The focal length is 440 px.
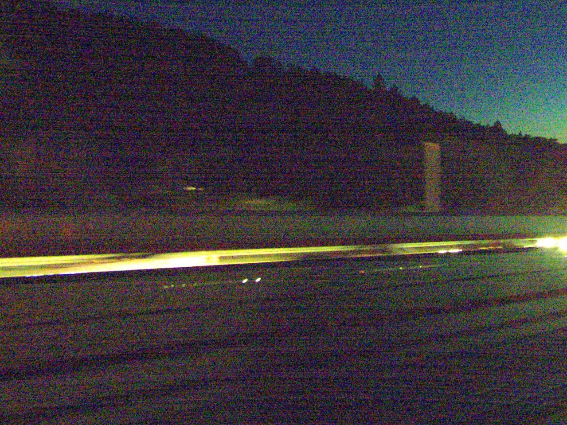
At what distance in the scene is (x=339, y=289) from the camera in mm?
2741

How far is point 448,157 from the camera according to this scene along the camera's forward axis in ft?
200

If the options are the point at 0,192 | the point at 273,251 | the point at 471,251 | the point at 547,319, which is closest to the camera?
the point at 273,251

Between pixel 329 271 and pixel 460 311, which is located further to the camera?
pixel 460 311

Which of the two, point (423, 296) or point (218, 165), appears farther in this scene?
point (218, 165)

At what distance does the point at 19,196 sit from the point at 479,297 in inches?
3245

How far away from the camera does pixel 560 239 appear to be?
403 cm

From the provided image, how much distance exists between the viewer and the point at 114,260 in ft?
7.60

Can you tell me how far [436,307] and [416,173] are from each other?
6315cm

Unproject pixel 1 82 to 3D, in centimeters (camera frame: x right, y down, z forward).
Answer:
(-2047, -920, 3380)

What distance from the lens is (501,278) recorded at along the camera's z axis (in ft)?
11.3

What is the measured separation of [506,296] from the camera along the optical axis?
11.5 feet

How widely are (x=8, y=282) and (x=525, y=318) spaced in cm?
378

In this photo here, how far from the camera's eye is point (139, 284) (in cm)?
222

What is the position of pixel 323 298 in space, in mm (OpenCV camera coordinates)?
(254, 509, 2704)

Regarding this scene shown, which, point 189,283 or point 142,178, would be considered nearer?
point 189,283

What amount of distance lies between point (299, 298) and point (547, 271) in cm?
246

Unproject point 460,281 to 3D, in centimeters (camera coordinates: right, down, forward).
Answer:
(137, 51, 327)

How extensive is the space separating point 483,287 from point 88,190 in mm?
78500

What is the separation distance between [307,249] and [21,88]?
4094cm

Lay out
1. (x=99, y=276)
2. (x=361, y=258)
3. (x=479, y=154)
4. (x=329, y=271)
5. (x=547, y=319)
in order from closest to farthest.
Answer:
(x=99, y=276) < (x=329, y=271) < (x=361, y=258) < (x=547, y=319) < (x=479, y=154)

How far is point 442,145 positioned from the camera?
54.8 metres

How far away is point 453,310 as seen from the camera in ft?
11.6
